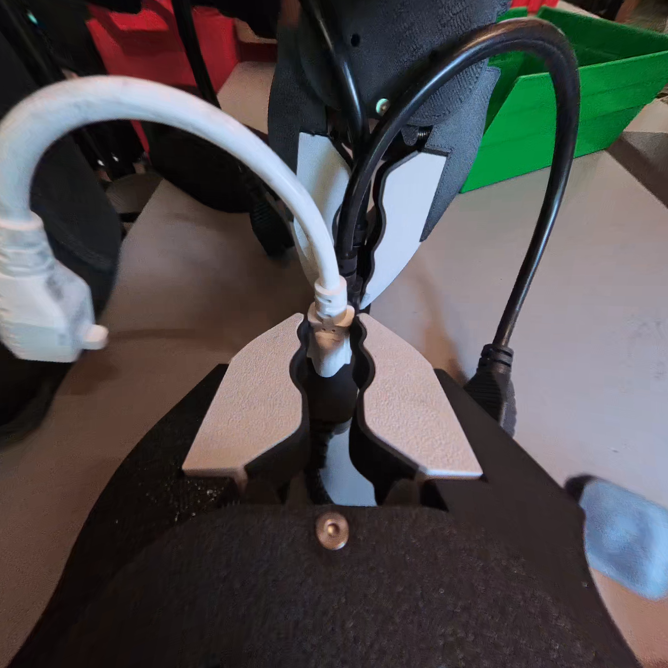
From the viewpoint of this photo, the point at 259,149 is 75 millimeters away.
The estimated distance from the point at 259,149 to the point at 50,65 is 709 millimeters.
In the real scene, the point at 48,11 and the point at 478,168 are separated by 894 millimeters, point to point.
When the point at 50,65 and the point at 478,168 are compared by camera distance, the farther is the point at 50,65.
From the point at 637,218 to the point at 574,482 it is 309 millimeters.
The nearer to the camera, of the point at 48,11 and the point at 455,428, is the point at 455,428.
